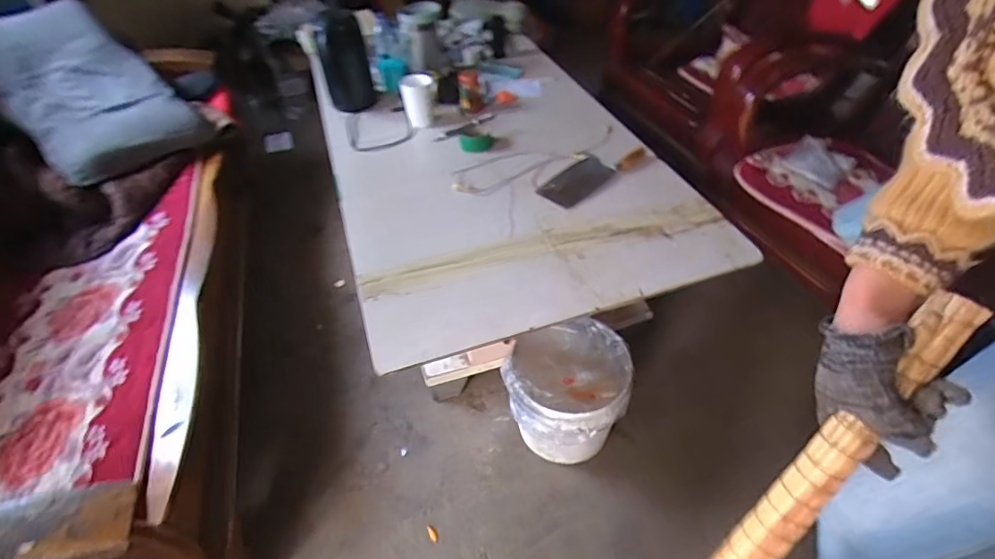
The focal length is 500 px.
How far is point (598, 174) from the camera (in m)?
1.260
